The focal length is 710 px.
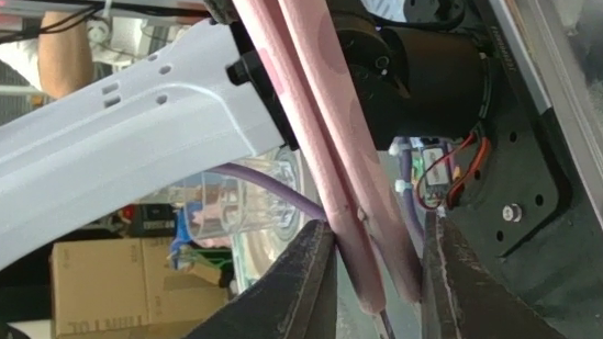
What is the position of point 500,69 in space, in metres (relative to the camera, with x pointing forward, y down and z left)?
(0.391, -0.057, -0.113)

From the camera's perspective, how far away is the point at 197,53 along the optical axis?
36.0 centimetres

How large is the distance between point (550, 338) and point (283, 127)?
0.282 m

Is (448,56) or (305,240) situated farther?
(448,56)

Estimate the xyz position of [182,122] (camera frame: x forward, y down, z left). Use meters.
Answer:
(0.350, -0.023, 0.056)

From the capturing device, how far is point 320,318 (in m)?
0.096

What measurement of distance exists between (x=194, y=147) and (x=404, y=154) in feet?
0.604

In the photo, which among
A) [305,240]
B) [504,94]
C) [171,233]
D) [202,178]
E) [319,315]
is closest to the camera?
[319,315]

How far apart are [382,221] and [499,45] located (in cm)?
30.3

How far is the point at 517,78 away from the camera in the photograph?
1.269ft

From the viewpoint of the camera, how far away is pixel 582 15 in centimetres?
34.0

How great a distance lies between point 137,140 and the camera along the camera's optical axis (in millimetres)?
353

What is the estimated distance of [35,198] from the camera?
360 mm

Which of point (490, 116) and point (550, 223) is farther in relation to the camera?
point (490, 116)

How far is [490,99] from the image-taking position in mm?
394

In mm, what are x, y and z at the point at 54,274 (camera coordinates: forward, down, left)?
(3821, 540, 1259)

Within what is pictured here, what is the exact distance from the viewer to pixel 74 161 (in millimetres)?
352

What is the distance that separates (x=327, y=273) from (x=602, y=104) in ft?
0.862

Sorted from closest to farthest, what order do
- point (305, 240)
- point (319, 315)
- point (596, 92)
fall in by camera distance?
point (319, 315), point (305, 240), point (596, 92)

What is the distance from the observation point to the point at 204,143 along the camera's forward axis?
36.2 centimetres

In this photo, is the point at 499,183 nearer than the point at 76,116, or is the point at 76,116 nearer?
the point at 76,116

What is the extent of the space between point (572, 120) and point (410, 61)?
0.090 meters

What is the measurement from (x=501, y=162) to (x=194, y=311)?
12.081 feet
